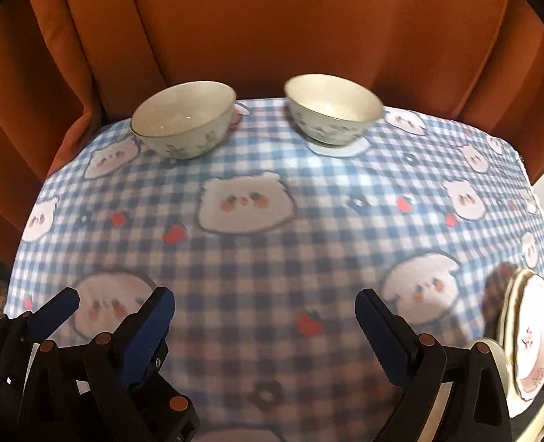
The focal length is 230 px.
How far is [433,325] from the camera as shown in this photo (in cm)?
17.4

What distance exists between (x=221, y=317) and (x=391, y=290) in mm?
160

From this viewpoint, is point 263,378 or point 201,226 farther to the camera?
point 201,226

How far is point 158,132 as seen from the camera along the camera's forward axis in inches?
9.75

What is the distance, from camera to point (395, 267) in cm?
20.7

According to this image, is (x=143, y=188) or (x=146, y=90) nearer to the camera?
(x=143, y=188)

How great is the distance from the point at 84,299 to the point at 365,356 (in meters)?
0.28

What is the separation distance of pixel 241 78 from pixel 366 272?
1.080ft

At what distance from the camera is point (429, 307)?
7.24 inches

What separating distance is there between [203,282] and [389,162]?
280mm

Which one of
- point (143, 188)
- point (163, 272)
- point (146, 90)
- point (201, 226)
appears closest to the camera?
point (163, 272)

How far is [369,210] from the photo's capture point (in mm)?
241

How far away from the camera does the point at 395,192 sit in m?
0.26

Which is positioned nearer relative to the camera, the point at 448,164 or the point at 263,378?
the point at 263,378

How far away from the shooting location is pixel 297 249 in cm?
21.4

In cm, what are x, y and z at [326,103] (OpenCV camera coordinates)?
(7.8, -16.6, 28.9)

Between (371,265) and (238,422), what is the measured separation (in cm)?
18.8

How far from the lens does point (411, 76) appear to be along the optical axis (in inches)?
11.83

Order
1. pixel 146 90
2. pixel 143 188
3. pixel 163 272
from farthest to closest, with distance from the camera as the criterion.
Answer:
pixel 146 90
pixel 143 188
pixel 163 272

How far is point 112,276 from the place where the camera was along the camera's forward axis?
18.8cm

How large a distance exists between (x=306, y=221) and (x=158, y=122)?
0.22 m

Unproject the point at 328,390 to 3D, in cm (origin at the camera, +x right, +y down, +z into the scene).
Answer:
(4.8, 13.8, 14.8)

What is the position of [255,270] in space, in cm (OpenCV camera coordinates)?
(-1.5, 4.4, 20.2)
